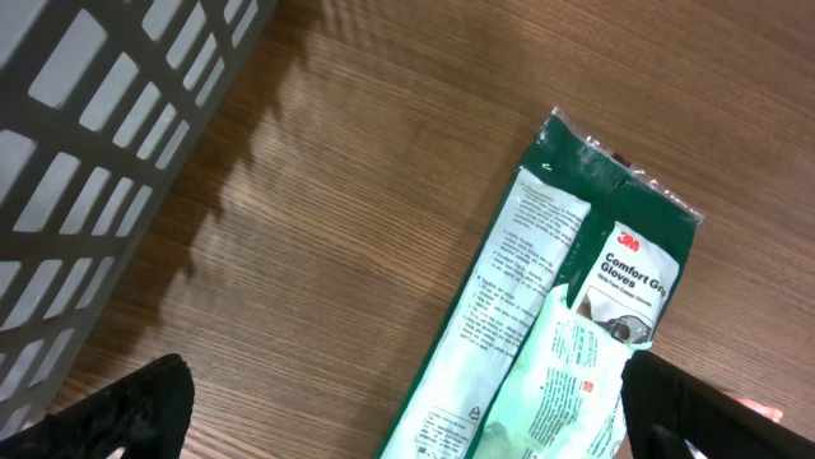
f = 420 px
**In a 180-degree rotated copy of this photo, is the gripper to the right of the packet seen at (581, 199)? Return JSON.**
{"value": "yes"}

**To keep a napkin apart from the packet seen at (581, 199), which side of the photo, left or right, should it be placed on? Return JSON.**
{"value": "left"}

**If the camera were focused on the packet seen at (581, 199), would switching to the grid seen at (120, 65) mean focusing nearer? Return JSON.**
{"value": "yes"}

